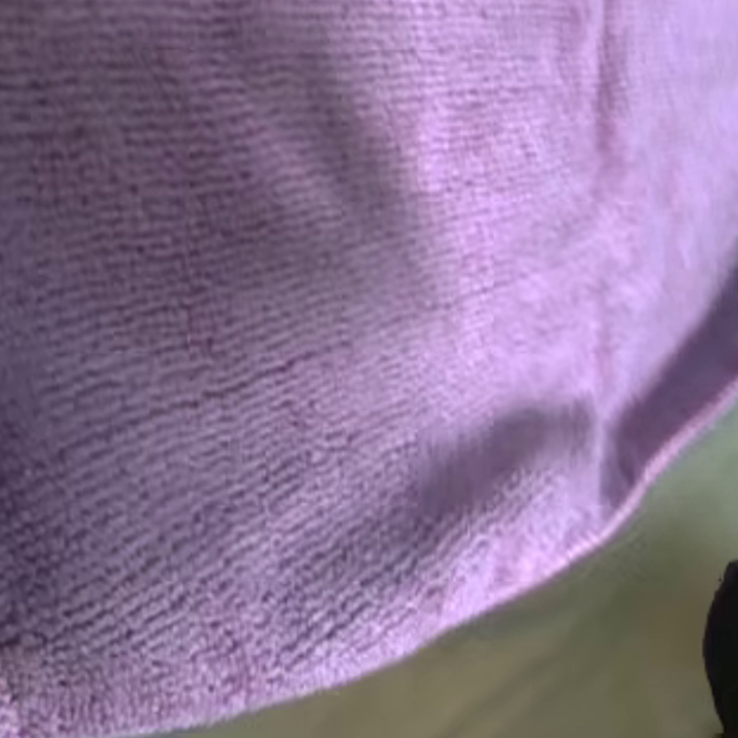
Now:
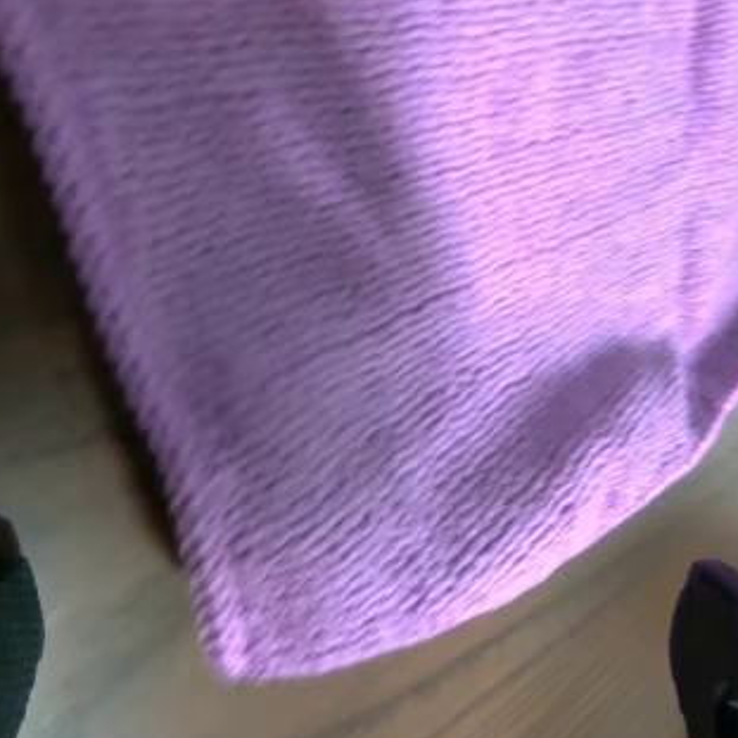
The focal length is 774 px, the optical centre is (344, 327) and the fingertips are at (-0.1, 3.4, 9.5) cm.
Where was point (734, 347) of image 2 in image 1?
[656, 411]
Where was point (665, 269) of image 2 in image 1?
[579, 329]
